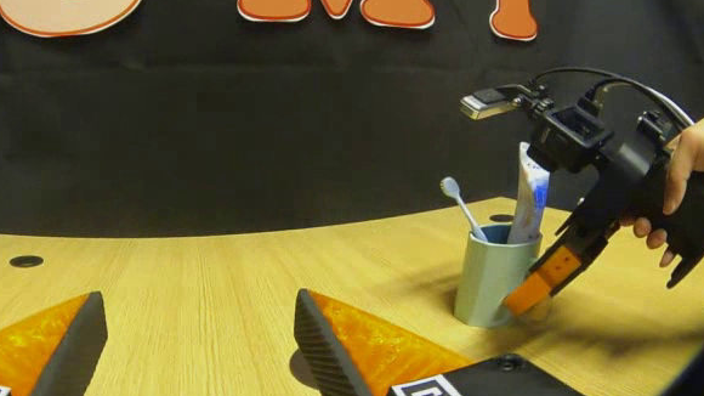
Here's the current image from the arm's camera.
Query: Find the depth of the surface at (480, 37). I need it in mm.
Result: Roughly 729 millimeters
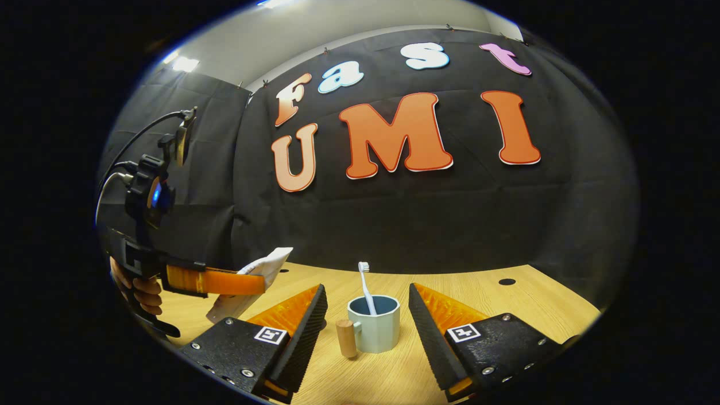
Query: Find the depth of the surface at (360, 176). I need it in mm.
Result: Roughly 627 millimeters
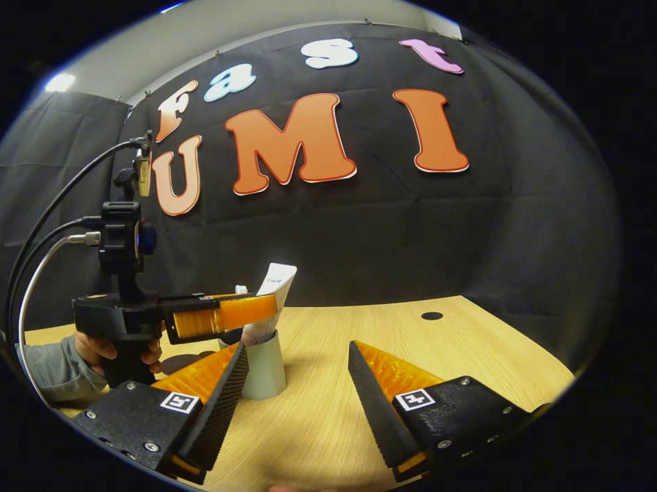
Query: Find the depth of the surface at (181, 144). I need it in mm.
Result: Roughly 592 millimeters
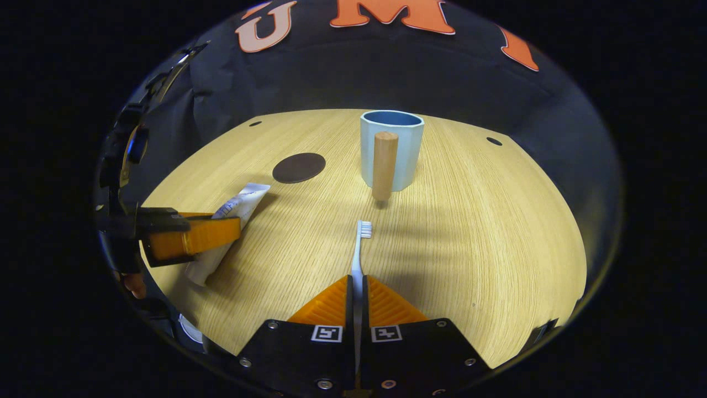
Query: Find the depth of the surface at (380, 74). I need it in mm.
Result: Roughly 406 millimeters
